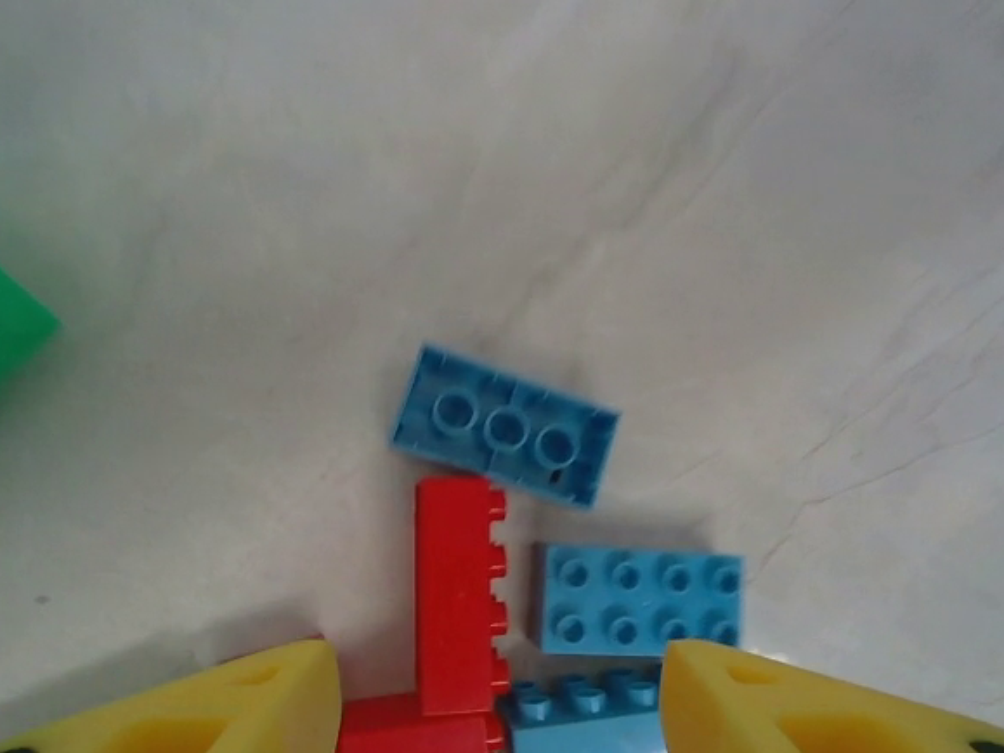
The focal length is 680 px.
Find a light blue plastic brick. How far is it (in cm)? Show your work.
Position in the image: (475, 417)
Opposite edges: (407, 395), (606, 461)
Size in the image = sqrt((606 - 407)^2 + (461 - 395)^2) = 210 px
True size ≈ 6.3 cm
Depth = focal length * true size / size in the image = 680 * 6.3 / 210 = 20.4 cm
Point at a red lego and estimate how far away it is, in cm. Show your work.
Position in the image: (460, 616)
Opposite edges: (460, 477), (463, 711)
Size in the image = sqrt((463 - 460)^2 + (711 - 477)^2) = 234 px
True size ≈ 6.3 cm
Depth = focal length * true size / size in the image = 680 * 6.3 / 234 = 18.3 cm
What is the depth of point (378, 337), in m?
0.221
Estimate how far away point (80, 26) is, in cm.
21.6
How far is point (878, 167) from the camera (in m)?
0.261
